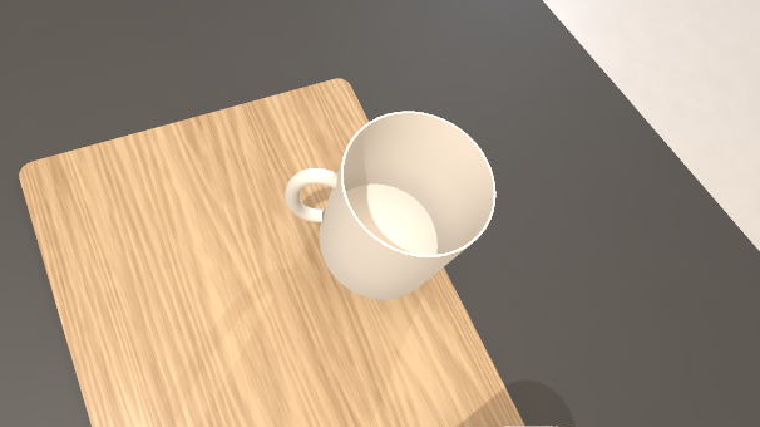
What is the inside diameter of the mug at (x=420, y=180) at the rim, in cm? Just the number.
9

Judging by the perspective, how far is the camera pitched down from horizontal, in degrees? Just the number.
64

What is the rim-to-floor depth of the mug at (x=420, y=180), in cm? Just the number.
11

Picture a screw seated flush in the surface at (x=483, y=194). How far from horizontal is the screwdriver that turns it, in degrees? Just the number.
0

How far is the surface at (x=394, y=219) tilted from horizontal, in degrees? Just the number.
0

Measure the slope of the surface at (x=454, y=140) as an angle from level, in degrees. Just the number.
90

